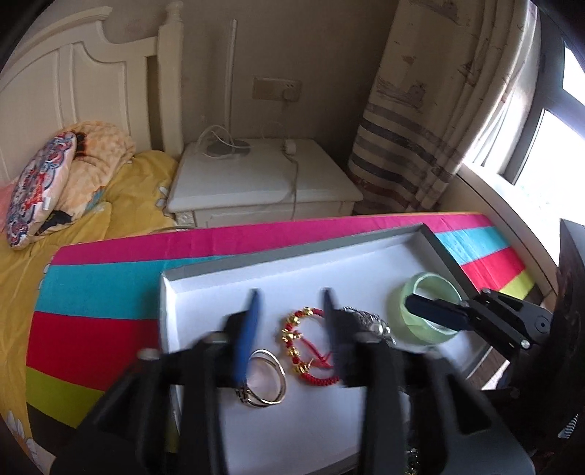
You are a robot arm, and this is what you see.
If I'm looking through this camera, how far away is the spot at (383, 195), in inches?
27.2 in

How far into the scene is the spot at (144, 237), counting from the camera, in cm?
21.4 cm

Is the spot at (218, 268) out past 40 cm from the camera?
No

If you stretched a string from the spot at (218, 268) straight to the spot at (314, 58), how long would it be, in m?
0.838 m

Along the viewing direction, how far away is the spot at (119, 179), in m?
0.518 m

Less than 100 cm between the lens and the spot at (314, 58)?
Yes

